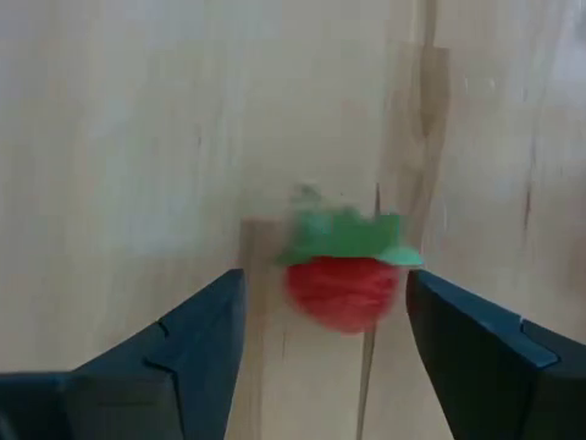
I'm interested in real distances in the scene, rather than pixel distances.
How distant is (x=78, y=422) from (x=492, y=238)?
13.7 cm

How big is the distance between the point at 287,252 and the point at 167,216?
3.9 centimetres

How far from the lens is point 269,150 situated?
0.423ft

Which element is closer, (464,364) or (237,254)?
(464,364)

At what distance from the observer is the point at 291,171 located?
0.130m

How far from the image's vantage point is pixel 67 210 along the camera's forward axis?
0.398 ft

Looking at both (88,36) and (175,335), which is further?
(88,36)

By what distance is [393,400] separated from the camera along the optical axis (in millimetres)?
133

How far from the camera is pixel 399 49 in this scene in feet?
0.443

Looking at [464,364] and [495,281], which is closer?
[464,364]

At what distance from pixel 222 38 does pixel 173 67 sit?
0.018m

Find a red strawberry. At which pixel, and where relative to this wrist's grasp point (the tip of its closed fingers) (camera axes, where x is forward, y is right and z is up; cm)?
(341, 280), offset (1.0, 0.2, 0.0)

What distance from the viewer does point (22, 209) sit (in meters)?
0.120

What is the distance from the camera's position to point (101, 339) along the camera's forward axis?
12.2cm

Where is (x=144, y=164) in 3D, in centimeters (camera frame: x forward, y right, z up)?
(12.4, -4.6, 1.7)

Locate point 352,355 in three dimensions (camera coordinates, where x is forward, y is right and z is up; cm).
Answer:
(13.2, 2.0, -4.5)

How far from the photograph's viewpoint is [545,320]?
5.54 inches

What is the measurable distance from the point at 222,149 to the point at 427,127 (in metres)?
0.070
